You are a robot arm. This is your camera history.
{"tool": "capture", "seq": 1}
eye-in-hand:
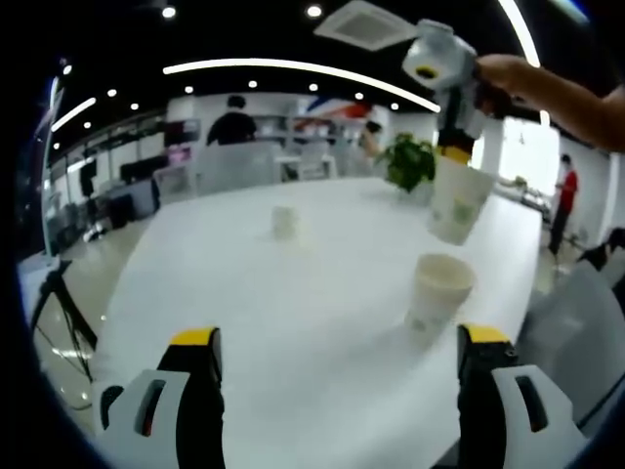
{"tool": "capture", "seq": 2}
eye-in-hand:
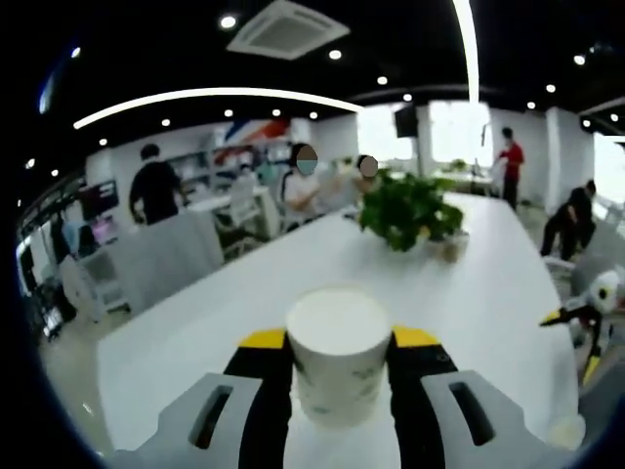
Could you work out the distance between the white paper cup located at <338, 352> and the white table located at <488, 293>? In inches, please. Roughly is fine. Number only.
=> 24
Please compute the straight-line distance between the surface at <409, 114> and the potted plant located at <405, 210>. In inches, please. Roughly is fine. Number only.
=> 64
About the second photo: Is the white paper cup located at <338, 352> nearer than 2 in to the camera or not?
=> Nope
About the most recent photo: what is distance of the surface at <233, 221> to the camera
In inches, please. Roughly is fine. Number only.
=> 92
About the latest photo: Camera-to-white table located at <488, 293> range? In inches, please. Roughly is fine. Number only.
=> 18
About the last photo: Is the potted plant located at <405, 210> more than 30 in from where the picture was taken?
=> Nope
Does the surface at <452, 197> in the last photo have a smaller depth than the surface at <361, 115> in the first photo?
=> Yep
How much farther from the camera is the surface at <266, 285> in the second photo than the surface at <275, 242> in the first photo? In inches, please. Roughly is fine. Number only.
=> 6
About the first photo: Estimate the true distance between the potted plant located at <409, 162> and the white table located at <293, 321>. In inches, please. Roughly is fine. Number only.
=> 28
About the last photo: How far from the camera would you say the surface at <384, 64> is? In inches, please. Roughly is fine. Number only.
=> 113
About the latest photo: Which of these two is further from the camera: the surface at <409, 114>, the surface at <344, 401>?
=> surface at <409, 114>
